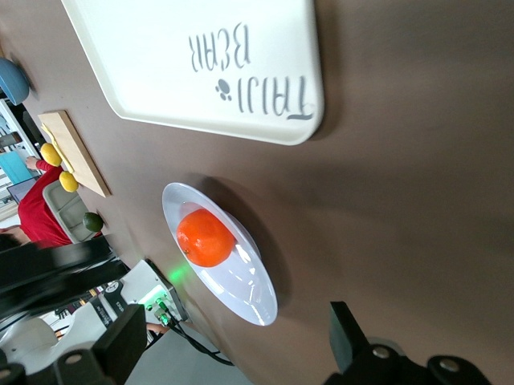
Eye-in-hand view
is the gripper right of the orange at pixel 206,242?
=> yep
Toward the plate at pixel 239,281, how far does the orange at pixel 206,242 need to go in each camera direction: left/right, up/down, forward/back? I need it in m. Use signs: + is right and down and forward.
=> [0.035, 0.065, 0.070]
